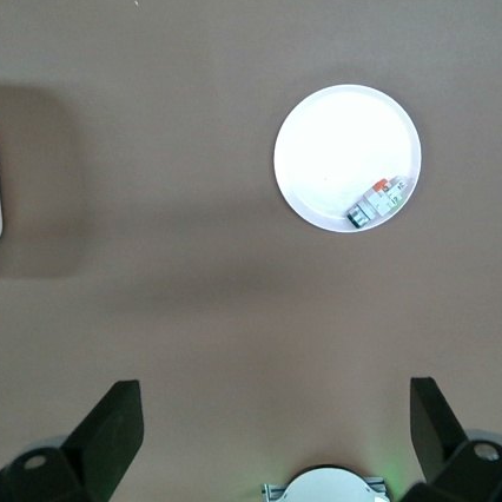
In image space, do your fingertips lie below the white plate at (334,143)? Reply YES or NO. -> YES
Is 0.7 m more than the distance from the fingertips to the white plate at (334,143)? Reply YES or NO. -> YES
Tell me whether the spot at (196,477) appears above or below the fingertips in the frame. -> below
